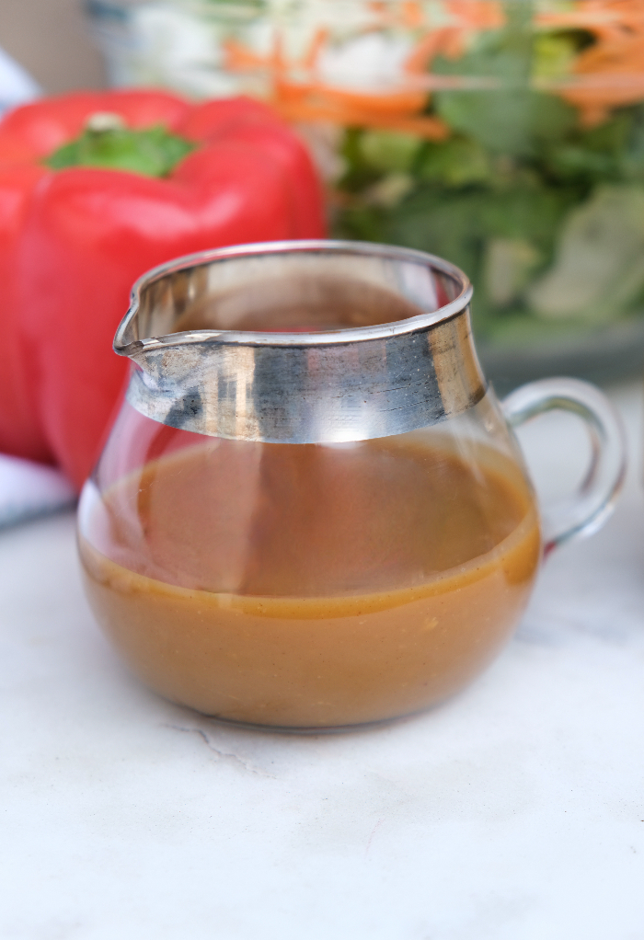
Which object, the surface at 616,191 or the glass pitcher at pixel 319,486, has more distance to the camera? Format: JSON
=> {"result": "surface at 616,191"}
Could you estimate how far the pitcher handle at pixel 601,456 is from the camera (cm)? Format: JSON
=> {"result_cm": 34.5}
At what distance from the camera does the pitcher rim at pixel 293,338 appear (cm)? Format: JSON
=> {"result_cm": 28.4}
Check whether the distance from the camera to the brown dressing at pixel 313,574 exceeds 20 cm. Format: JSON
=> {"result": true}
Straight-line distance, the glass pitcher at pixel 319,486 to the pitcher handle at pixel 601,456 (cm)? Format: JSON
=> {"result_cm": 7.7}
